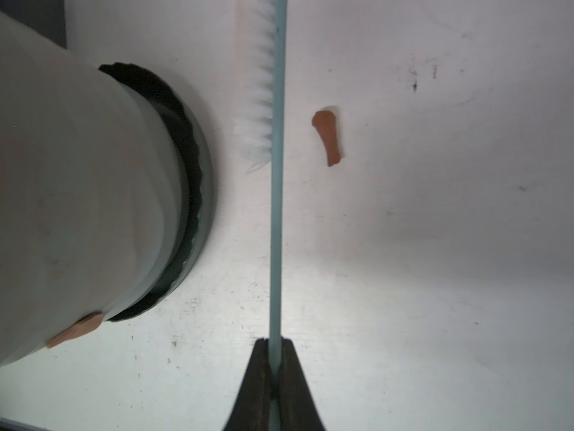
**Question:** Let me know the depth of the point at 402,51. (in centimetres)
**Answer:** ~17.3 centimetres

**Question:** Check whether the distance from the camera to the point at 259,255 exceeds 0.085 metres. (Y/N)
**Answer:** Y

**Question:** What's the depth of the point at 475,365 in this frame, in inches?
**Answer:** ~6.4 inches

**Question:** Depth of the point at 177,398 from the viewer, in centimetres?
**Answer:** ~21.4 centimetres

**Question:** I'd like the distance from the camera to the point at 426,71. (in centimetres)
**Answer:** ~16.9 centimetres

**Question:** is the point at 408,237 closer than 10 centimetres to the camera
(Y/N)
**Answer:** N

